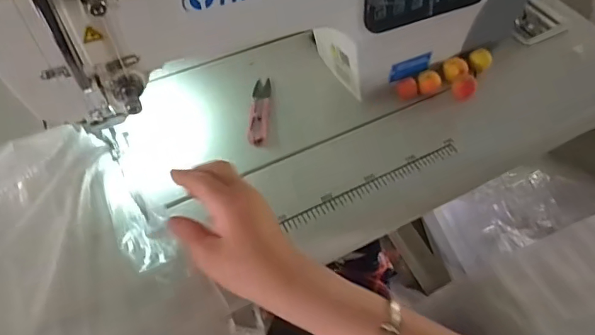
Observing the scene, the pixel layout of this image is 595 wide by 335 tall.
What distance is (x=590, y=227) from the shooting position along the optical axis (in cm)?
79.1

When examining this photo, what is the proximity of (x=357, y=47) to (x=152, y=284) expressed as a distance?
0.289m

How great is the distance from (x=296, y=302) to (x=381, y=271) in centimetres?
30.3

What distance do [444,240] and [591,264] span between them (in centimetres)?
38.0

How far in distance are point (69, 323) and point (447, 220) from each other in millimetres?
904

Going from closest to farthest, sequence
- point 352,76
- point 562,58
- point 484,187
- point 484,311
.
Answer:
point 352,76 → point 562,58 → point 484,311 → point 484,187

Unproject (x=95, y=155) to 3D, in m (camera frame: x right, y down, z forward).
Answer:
(-0.212, -0.014, 0.496)

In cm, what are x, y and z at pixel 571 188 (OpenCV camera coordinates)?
(57.9, 4.2, 96.1)

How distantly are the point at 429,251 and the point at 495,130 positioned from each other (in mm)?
518

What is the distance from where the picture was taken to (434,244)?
3.708 feet

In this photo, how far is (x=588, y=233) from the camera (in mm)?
784

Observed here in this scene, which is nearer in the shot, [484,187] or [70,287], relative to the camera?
[70,287]

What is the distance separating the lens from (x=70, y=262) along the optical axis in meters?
0.415

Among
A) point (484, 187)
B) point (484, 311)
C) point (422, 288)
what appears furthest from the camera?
point (422, 288)

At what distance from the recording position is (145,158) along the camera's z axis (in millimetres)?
502

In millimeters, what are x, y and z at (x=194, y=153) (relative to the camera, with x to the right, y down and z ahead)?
(-112, -17, 511)

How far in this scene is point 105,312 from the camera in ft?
1.278

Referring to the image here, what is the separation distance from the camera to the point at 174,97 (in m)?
0.544

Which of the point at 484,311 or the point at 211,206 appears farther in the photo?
the point at 484,311

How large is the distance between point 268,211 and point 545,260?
55.9cm

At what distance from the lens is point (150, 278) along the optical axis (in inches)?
16.12

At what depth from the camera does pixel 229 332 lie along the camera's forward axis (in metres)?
0.404

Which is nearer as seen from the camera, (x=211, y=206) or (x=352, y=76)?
(x=211, y=206)
